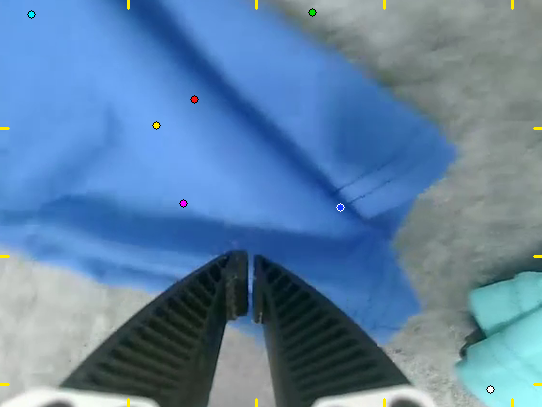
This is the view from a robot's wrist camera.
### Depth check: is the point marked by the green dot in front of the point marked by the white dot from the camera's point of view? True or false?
true

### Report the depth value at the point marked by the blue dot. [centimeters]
16.7 centimeters

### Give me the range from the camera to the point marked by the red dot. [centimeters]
15.3 centimeters

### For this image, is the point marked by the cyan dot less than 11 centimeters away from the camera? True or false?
false

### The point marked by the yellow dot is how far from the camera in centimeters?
15.9 centimeters

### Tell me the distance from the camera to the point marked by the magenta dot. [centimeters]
17.4 centimeters

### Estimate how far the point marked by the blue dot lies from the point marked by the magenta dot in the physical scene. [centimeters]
6.2 centimeters

